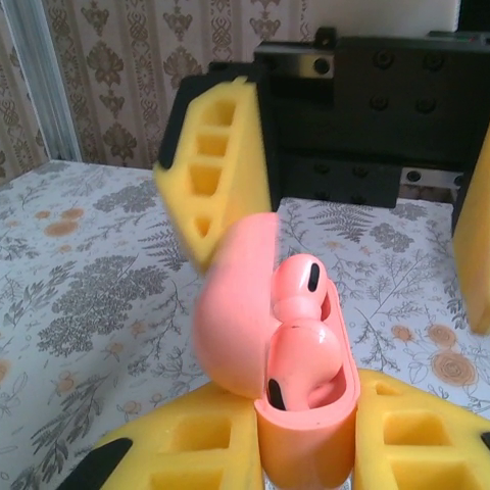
Question: Which way is the lid near (236,306) from the hand, and how far along each of the hand's axes?
Answer: In the end effector's own frame, reaching the lid near (236,306) takes a move of 1.2 centimeters to the left, 3.3 centimeters up and 1.3 centimeters back.

Question: depth from camera for the case near (305,434)
Answer: The depth of the case near (305,434) is 6.9 centimeters.

